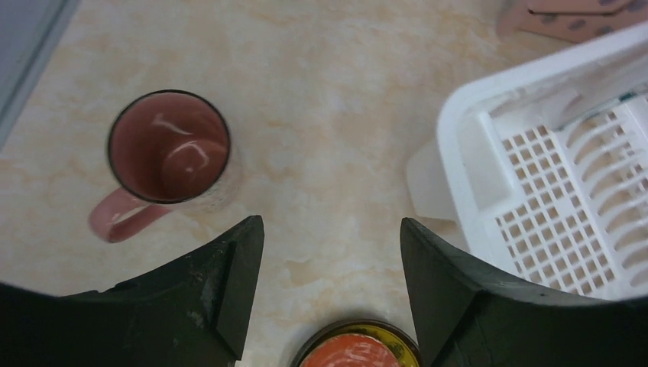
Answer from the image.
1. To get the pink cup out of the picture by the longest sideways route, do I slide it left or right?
Right
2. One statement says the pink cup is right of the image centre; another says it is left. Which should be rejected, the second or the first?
The first
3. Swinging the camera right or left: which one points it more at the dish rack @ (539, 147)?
Right
